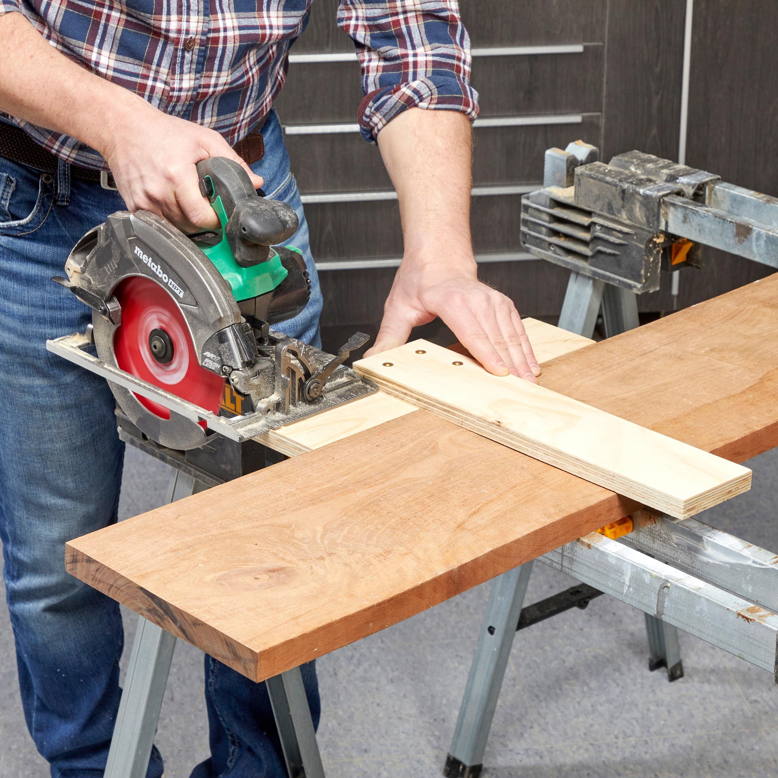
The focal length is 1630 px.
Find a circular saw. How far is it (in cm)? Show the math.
Location: (202, 318)
Edges: (95, 227), (319, 411)
Span in pixels = √((319 − 95)² + (411 − 227)²) = 290 px
Actual span ≈ 28.5 cm
Depth = focal length × actual span / span in pixels = 1630 × 28.5 / 290 = 160.2 cm
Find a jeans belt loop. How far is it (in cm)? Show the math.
Location: (63, 183)
Edges: (63, 160), (63, 204)
Span in pixels = 204 − 160 = 44 px
Actual span ≈ 5.0 cm
Depth = focal length × actual span / span in pixels = 1630 × 5.0 / 44 = 185.2 cm
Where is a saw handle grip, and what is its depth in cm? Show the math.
Location: (245, 211)
Edges: (206, 160), (269, 255)
Span in pixels = √((269 − 206)² + (255 − 160)²) = 114 px
Actual span ≈ 10.8 cm
Depth = focal length × actual span / span in pixels = 1630 × 10.8 / 114 = 154.4 cm
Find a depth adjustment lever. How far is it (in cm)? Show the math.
Location: (332, 366)
Edges: (304, 397), (363, 332)
Span in pixels = √((363 − 304)² + (397 − 332)²) = 88 px
Actual span ≈ 8.7 cm
Depth = focal length × actual span / span in pixels = 1630 × 8.7 / 88 = 161.1 cm
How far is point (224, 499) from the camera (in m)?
1.458
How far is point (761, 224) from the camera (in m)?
2.043
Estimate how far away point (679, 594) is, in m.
1.388
